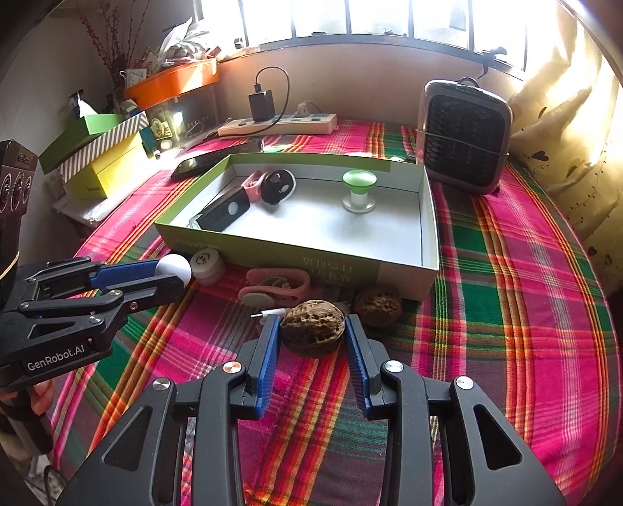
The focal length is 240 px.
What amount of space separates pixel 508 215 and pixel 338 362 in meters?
0.266

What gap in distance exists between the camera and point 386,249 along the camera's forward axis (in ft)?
0.621

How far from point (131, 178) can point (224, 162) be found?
0.329 m

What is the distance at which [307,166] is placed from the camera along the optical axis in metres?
0.261

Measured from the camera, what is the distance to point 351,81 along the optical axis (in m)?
0.427

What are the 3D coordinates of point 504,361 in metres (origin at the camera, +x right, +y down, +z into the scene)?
(0.134, 0.069, 0.113)

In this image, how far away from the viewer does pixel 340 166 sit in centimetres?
24.8

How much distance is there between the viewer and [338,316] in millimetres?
109

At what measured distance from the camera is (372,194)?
0.795ft

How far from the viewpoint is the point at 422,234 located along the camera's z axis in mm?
193

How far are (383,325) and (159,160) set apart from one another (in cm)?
56.5

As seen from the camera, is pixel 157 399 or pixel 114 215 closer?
pixel 157 399

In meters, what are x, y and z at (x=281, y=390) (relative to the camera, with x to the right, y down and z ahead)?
(-0.016, 0.076, 0.125)

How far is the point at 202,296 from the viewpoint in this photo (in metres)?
0.175

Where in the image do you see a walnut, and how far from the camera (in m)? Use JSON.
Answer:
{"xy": [313, 325], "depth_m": 0.103}

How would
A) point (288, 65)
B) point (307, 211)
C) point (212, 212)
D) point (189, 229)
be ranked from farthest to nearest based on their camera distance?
point (288, 65), point (307, 211), point (212, 212), point (189, 229)

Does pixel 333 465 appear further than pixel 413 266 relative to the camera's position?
No
